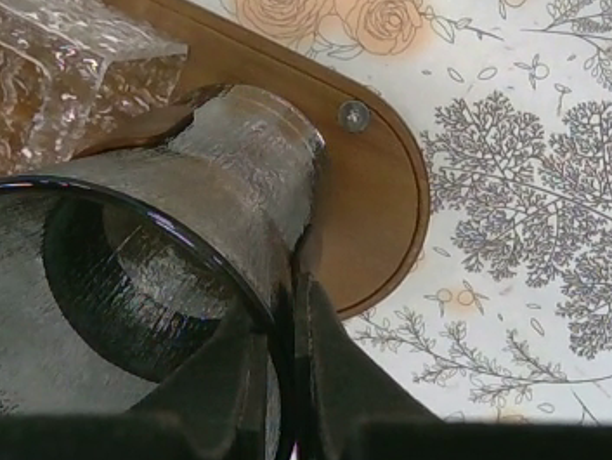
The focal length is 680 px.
[request] I'd like the distance from the camera to the spot at (562, 223). (Unit: cm)
[reply] 28 cm
[request] please estimate depth for the spot at (468, 440)
(Unit: cm)
[reply] 3 cm
[request] Distance from the spot at (208, 309) to the spot at (410, 118), in cm?
[reply] 13 cm
[request] What's the straight distance from the spot at (39, 259) over to the spot at (299, 23), in cm?
[reply] 15 cm
[request] Quick one: depth of the spot at (39, 259), in cm?
[reply] 16 cm
[request] depth from camera for the spot at (299, 23)
(Unit: cm)
[reply] 26 cm
[request] Please report the distance between the lens and the spot at (208, 309). (Unit: cm)
[reply] 18 cm
